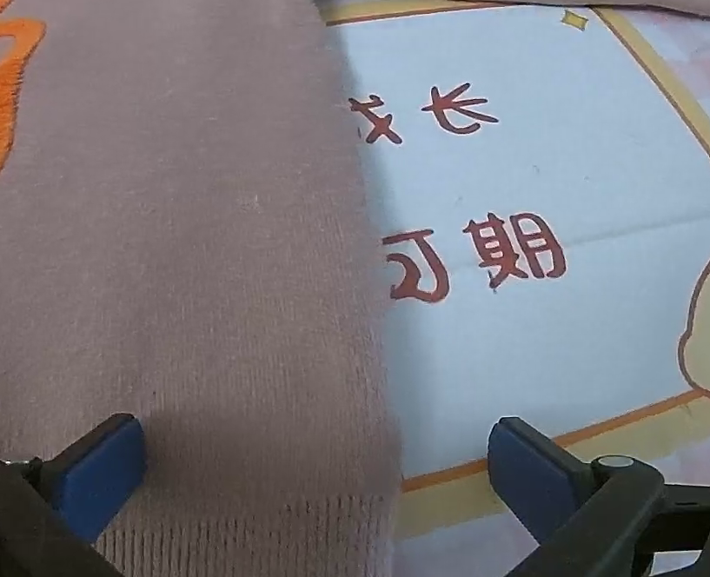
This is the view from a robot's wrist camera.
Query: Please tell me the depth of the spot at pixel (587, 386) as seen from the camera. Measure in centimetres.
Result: About 16.8 cm.
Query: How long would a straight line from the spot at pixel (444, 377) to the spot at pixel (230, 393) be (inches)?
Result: About 2.2 in.
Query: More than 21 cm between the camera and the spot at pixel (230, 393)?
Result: No.
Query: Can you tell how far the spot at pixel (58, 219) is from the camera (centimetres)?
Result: About 18.6 cm.
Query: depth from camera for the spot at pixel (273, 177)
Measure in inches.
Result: About 7.6 in.
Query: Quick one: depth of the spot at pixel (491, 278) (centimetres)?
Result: About 18.7 cm.
